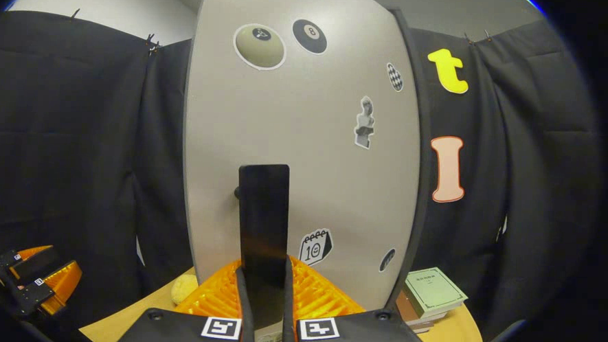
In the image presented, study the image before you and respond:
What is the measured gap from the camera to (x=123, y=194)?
609 mm

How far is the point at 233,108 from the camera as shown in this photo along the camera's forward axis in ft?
0.439

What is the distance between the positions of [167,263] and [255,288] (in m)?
0.829

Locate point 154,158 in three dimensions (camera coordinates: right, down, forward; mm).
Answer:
(-509, -46, 628)

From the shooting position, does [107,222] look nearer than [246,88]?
No

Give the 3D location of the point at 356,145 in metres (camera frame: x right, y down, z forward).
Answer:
(0.055, -0.029, 0.219)

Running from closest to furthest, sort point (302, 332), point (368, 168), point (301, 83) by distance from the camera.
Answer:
point (302, 332), point (301, 83), point (368, 168)

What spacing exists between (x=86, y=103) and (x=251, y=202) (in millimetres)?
789

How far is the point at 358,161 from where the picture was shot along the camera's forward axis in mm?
224

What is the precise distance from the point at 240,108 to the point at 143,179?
0.719 m

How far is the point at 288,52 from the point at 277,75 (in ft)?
0.105

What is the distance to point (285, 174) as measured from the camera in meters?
0.126

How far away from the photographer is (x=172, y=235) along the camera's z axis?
675 millimetres

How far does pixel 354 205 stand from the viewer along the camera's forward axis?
8.89 inches

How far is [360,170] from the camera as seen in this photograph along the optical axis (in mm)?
226

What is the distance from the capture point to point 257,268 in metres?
0.122

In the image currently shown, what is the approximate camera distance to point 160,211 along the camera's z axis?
654 mm

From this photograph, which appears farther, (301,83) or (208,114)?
(301,83)

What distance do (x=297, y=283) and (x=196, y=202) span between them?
83mm

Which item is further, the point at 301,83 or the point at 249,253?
the point at 301,83

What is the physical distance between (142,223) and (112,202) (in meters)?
0.150

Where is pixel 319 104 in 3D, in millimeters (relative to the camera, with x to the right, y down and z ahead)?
(15, -66, 186)

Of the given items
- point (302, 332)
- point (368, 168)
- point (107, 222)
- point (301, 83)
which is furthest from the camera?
point (107, 222)
